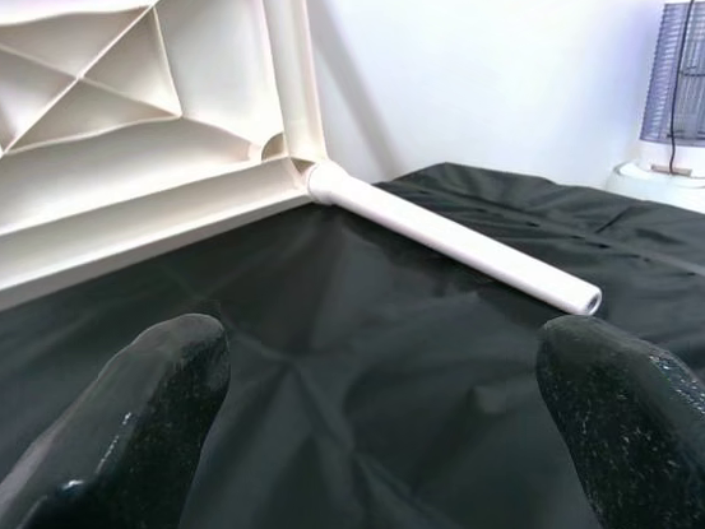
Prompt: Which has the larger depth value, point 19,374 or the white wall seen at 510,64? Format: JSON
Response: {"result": "white wall seen at 510,64"}

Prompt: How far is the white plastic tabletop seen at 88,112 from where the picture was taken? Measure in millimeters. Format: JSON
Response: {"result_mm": 457}

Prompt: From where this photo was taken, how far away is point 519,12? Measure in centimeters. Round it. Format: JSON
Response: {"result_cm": 82}

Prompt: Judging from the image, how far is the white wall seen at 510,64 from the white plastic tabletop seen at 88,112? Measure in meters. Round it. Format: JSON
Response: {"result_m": 0.65}

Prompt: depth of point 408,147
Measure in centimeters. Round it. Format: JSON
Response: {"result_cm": 78}

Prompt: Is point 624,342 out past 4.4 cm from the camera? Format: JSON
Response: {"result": true}

